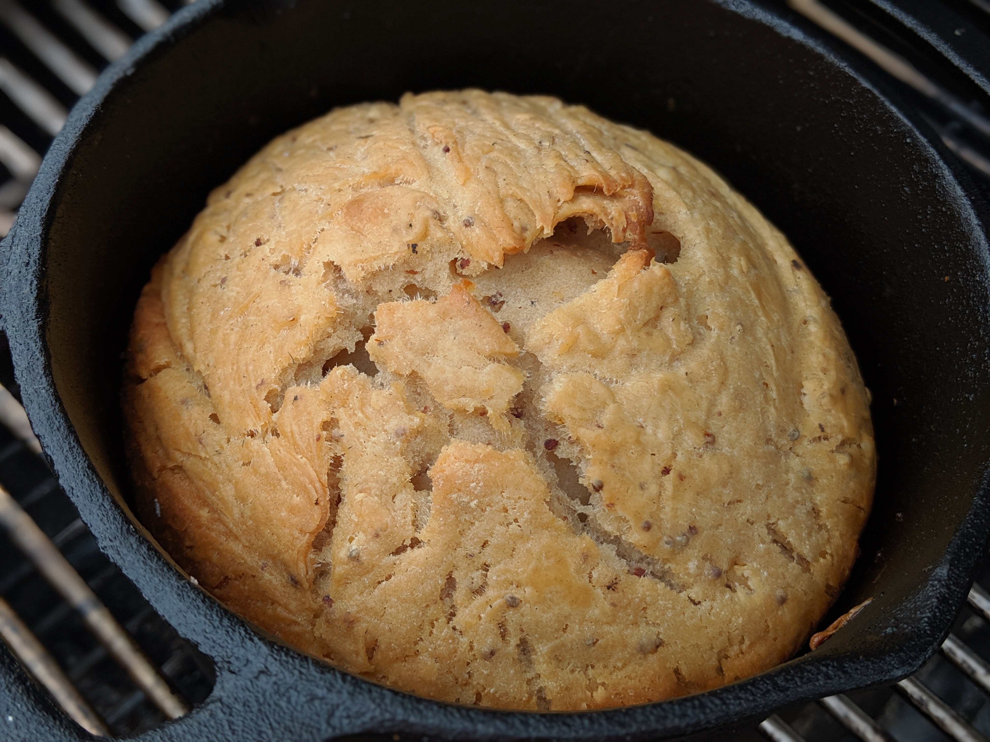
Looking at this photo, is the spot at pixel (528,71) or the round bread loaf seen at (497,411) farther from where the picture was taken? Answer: spot at pixel (528,71)
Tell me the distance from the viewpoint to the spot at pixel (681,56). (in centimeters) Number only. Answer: 39.4
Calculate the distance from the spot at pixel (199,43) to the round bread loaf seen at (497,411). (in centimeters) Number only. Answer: 15.2
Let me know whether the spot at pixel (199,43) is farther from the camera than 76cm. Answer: no
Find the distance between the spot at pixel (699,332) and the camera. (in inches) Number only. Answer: 12.5
